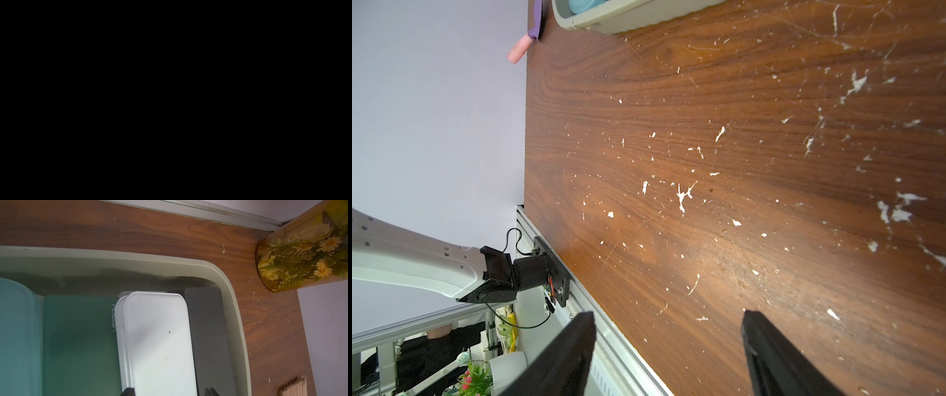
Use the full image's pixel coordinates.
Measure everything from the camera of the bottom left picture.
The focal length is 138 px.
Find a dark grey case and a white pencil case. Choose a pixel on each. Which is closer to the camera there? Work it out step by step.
Dark grey case: pixel (207, 327), depth: about 19.6 cm
White pencil case: pixel (158, 338), depth: about 15.6 cm
Depths: 15.6 < 19.6
Answer: white pencil case
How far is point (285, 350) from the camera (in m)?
0.386
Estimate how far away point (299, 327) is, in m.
0.431
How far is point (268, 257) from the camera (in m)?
0.340
